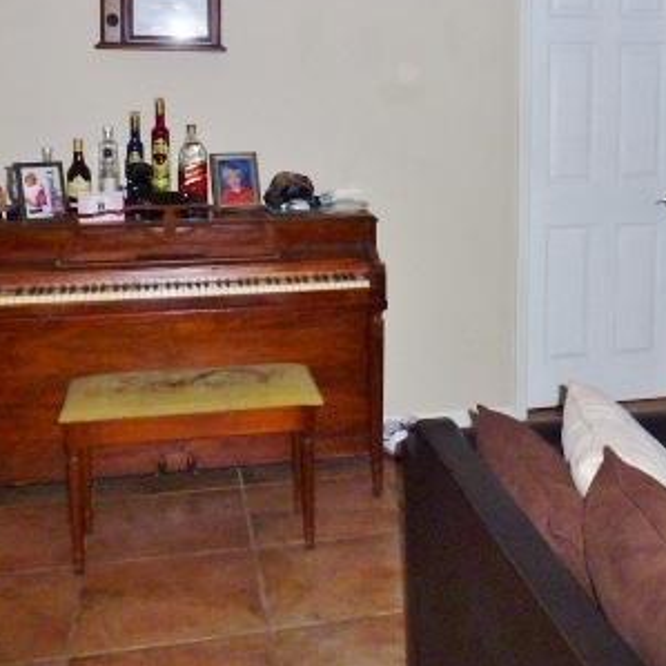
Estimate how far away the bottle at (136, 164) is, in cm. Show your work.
Edge pixels: (135, 111), (139, 205)
True span ≈ 33.8 cm
Span in pixels = sqrt((139 - 135)^2 + (205 - 111)^2) = 94 px
Focal length ≈ 1030 px
Distance from the camera = focal length * true span / span in pixels = 1030 * 33.8 / 94 = 370.4 cm
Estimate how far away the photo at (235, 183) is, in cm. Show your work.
Edge pixels: (235, 152), (235, 208)
True span ≈ 21.3 cm
Span in pixels = 208 - 152 = 56 px
Distance from the camera = focal length * true span / span in pixels = 1030 * 21.3 / 56 = 391.8 cm
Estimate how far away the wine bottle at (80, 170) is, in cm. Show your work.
Edge pixels: (76, 138), (76, 211)
True span ≈ 25.9 cm
Span in pixels = 211 - 138 = 73 px
Distance from the camera = focal length * true span / span in pixels = 1030 * 25.9 / 73 = 365.4 cm
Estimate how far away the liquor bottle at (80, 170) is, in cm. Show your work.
Edge pixels: (76, 138), (76, 211)
True span ≈ 25.9 cm
Span in pixels = 211 - 138 = 73 px
Distance from the camera = focal length * true span / span in pixels = 1030 * 25.9 / 73 = 365.4 cm
